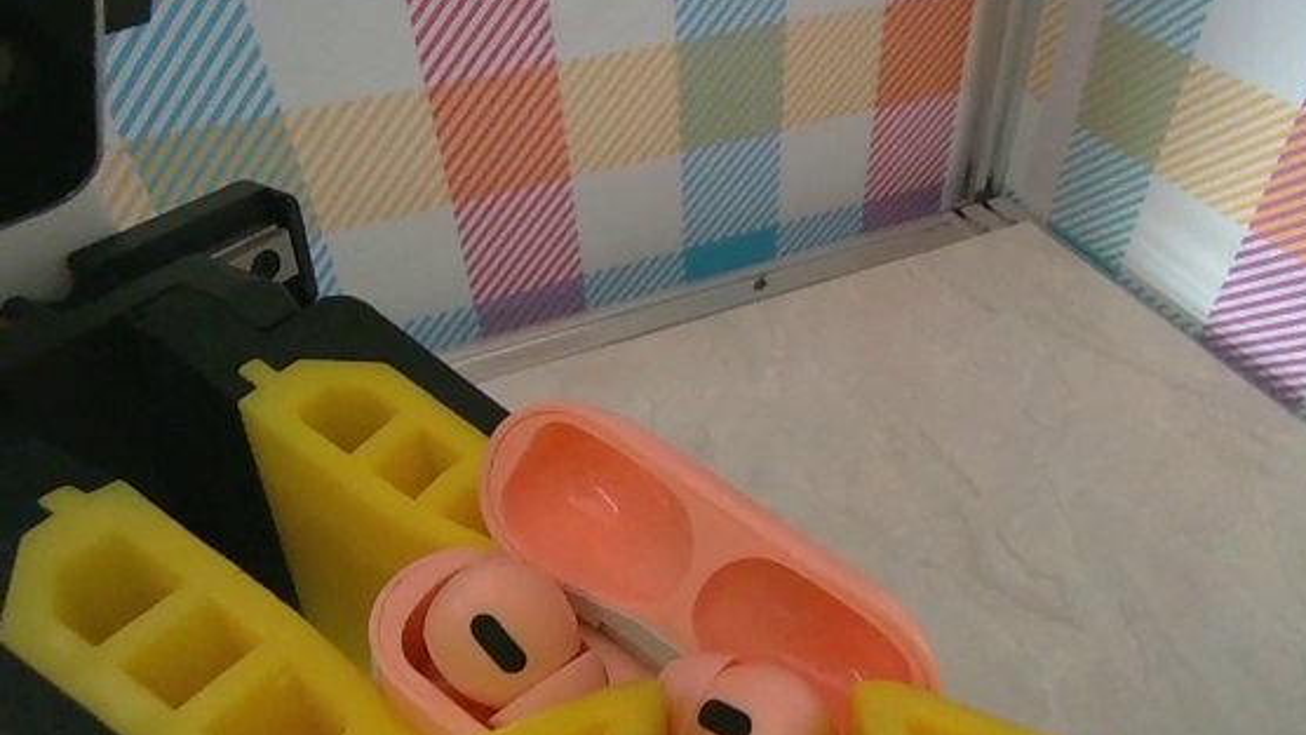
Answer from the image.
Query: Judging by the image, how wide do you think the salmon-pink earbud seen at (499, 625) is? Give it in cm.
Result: 1.5
